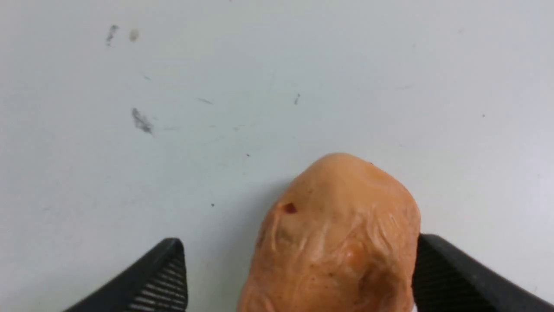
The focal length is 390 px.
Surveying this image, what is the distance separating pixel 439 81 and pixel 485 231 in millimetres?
79

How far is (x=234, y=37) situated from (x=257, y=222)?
11.5 centimetres

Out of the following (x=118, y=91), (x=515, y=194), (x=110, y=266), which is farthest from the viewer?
(x=118, y=91)

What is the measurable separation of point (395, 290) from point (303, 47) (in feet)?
0.487

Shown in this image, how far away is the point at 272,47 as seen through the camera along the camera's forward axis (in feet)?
0.766

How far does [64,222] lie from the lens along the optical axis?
0.226 metres

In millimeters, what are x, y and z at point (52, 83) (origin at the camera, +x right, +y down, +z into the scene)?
(-152, -52, 258)

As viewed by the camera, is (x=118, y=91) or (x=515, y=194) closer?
(x=515, y=194)

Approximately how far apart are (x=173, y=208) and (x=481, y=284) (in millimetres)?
167

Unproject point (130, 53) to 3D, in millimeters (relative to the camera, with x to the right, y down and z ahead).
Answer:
(-99, -71, 253)

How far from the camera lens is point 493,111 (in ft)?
0.644

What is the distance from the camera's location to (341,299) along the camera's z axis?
0.437ft

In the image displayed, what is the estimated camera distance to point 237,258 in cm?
20.1

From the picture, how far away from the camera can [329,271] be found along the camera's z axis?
0.132m

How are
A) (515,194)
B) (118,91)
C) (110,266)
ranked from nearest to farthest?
(515,194)
(110,266)
(118,91)

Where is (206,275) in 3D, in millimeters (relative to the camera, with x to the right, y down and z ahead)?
(-40, 57, 201)

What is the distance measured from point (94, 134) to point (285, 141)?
0.119m

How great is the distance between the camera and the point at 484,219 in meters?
0.183

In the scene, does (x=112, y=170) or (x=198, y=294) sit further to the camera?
(x=112, y=170)

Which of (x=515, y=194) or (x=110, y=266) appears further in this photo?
(x=110, y=266)

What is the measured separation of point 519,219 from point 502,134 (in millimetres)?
42

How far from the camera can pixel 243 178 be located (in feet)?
0.698

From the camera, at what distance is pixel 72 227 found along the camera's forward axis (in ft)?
0.735
